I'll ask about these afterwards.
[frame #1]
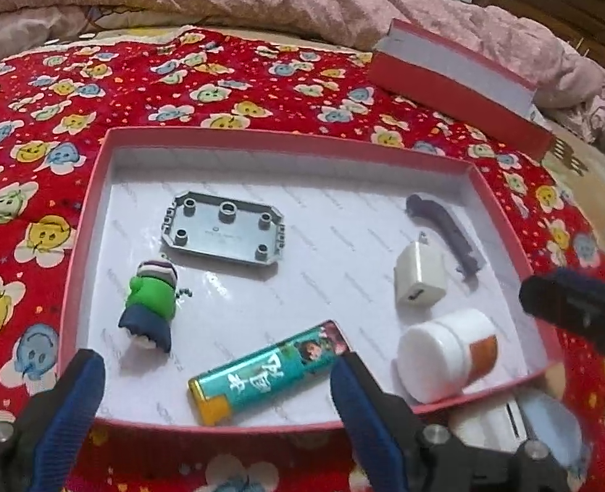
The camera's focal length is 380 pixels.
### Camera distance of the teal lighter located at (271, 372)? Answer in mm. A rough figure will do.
Around 165 mm

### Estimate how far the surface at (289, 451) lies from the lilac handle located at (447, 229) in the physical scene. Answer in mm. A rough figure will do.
Around 186 mm

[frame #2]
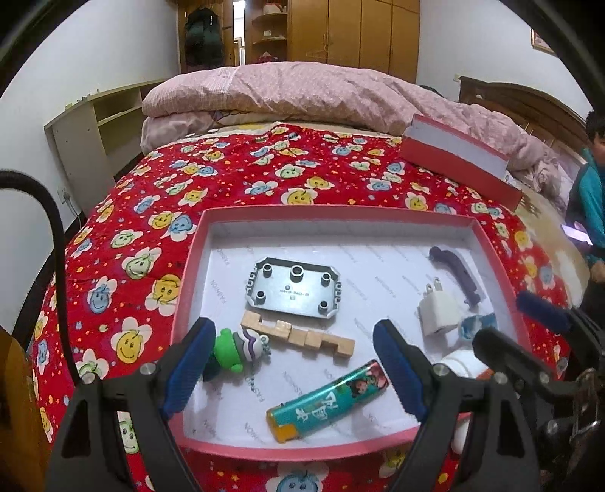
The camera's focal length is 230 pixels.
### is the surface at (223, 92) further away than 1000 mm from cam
No

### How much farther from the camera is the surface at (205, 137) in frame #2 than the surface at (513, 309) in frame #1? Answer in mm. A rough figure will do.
209 mm

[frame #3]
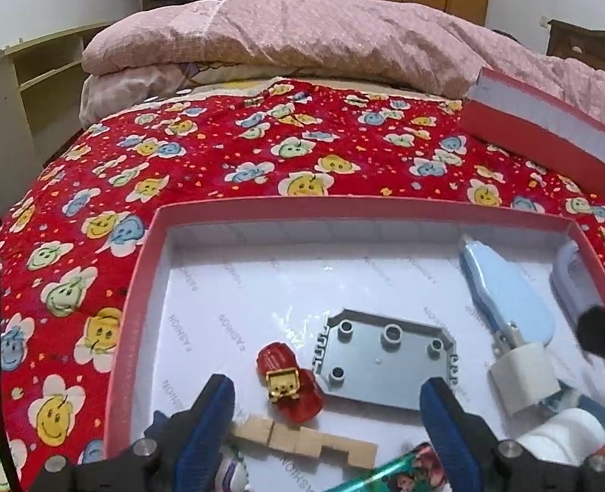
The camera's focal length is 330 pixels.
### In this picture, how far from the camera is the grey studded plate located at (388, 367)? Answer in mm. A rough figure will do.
Around 143 mm

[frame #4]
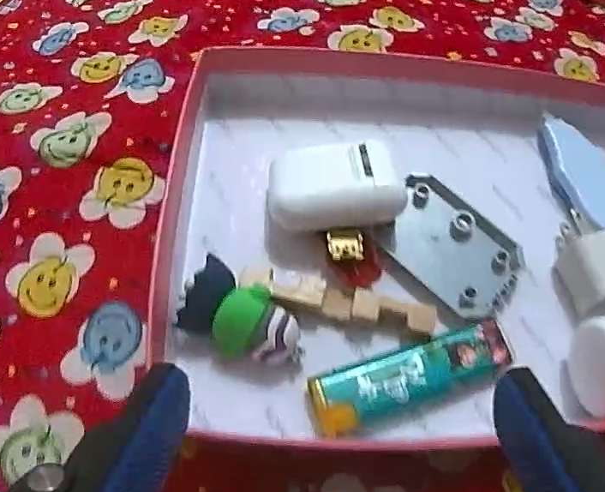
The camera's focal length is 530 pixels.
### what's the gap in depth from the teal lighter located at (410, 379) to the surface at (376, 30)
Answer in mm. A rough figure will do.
Around 117 mm

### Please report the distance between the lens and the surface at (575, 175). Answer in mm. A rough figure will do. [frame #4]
Around 234 mm

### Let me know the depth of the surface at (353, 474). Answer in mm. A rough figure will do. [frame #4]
Around 178 mm

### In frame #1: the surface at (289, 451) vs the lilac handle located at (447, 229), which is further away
The lilac handle located at (447, 229)

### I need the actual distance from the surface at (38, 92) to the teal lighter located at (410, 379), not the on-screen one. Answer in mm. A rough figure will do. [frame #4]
Around 250 mm

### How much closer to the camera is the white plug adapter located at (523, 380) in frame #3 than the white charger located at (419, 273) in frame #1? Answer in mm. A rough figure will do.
90 mm

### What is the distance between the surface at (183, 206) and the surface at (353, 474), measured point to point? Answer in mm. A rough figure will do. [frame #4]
Around 126 mm

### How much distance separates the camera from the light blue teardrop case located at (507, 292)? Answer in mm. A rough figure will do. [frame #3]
Around 162 mm

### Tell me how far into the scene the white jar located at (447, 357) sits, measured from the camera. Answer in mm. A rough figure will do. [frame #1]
Around 165 mm

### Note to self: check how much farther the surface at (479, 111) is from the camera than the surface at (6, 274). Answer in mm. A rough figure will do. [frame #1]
Around 284 mm

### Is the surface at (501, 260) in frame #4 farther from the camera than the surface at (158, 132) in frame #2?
No

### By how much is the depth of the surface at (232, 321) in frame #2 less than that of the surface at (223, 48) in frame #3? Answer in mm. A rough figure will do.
408 mm

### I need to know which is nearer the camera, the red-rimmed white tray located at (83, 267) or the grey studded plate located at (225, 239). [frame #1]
The red-rimmed white tray

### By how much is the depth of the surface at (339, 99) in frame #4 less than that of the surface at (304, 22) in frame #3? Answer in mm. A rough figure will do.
337 mm

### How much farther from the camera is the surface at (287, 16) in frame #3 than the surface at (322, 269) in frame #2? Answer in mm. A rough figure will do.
422 mm

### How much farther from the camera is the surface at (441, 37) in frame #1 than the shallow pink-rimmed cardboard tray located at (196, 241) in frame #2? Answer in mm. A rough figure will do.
374 mm

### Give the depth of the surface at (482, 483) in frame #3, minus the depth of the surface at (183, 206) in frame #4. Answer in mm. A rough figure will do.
-160 mm

